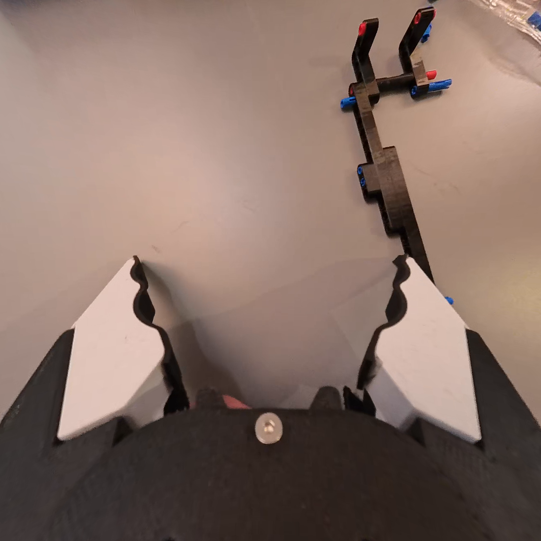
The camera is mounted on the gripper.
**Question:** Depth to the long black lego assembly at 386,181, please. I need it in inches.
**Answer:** Approx. 5.4 in

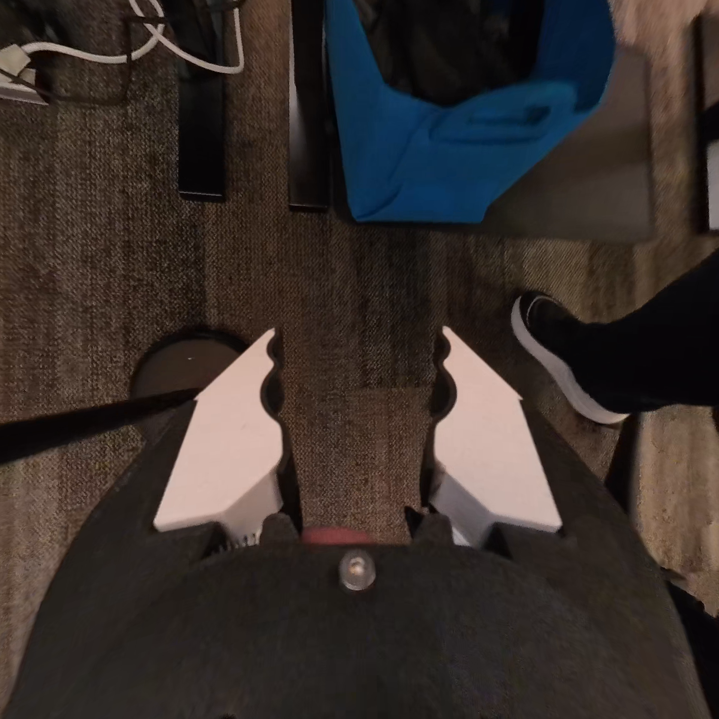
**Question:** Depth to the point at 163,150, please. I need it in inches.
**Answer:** Approx. 22.8 in

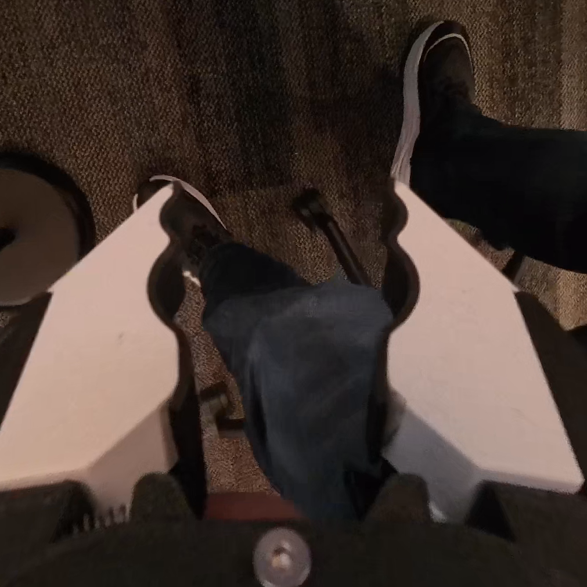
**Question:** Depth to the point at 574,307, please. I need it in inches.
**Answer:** Approx. 41.5 in

